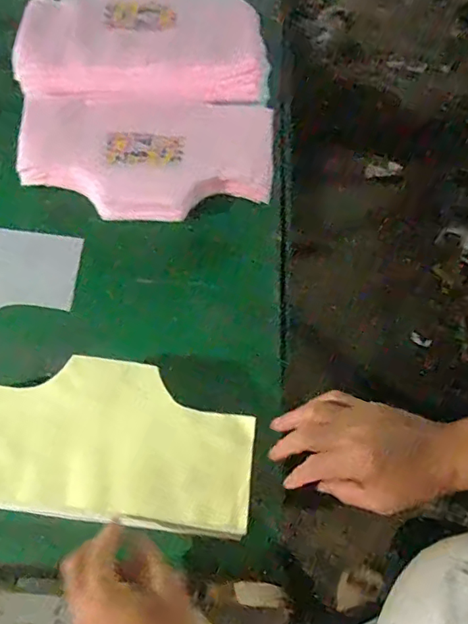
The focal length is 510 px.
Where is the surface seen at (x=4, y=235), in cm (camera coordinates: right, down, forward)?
(-29.6, -9.6, 64.7)

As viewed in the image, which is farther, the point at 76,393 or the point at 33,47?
the point at 33,47

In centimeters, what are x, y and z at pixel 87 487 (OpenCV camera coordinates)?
(-13.9, 16.6, 45.4)

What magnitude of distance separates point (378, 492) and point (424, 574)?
0.087 metres

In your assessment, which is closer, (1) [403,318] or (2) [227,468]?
(2) [227,468]

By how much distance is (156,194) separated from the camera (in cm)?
67.7

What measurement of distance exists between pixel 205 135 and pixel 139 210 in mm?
141

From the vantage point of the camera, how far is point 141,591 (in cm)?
37.9

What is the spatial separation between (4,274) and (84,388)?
0.222 metres

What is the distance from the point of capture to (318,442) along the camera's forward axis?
1.531ft

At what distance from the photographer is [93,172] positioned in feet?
2.207

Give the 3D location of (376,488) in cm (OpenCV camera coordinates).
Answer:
(12.8, 16.2, 46.2)

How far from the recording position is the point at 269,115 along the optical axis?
76.8 centimetres

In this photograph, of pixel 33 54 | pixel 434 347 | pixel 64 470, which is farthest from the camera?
pixel 434 347

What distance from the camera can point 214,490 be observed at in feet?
1.558

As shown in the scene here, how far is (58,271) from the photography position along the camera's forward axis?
0.636 metres

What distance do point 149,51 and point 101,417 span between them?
1.712 feet

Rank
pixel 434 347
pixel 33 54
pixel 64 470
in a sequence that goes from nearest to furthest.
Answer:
pixel 64 470 → pixel 33 54 → pixel 434 347

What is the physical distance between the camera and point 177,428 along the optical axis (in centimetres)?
49.6

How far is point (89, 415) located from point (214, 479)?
0.454 ft

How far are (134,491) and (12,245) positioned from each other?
36.7 cm

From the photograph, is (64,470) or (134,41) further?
(134,41)

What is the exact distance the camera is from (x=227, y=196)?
709mm
